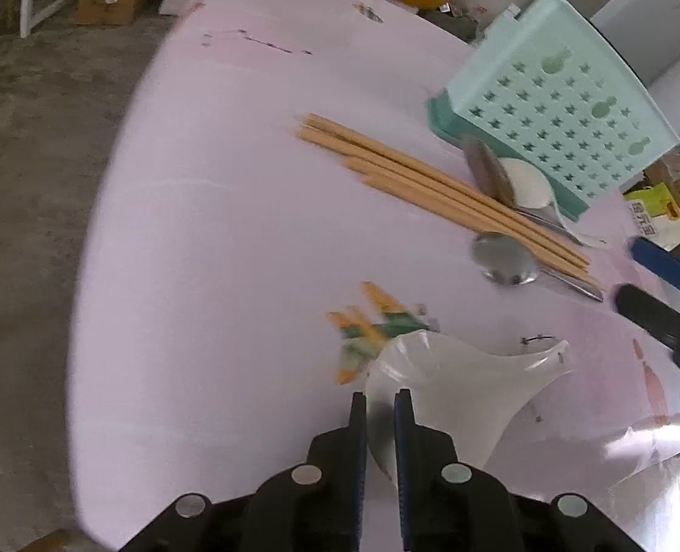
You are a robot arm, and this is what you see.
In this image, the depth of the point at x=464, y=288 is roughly 19.2cm.
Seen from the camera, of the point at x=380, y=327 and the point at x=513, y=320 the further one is the point at x=513, y=320.
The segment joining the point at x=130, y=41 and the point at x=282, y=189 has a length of 120.8cm.
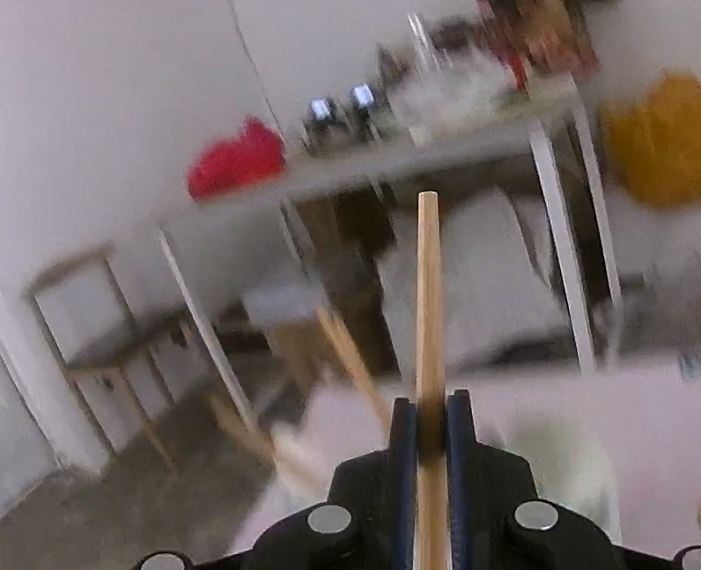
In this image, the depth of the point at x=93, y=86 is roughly 191.2cm.
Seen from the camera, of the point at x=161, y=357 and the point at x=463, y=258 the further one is the point at x=161, y=357.
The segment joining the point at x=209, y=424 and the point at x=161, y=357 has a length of 39.7cm.
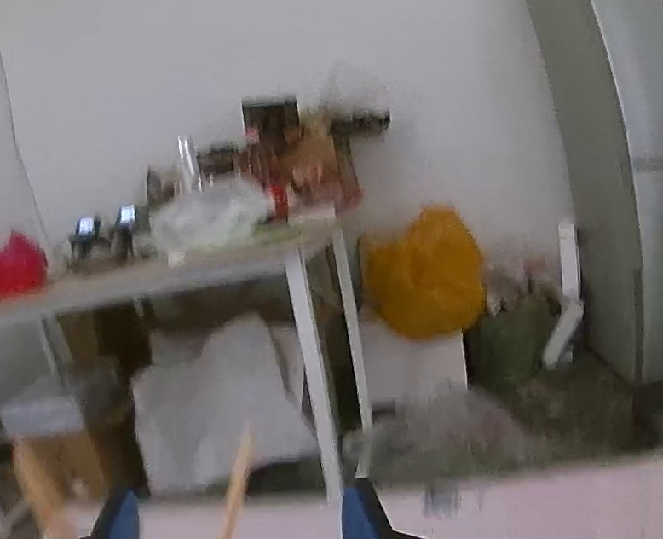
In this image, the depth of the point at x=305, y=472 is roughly 145.9cm.
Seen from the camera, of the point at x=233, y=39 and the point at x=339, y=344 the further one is the point at x=233, y=39.
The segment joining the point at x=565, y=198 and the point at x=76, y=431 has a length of 200.1cm.
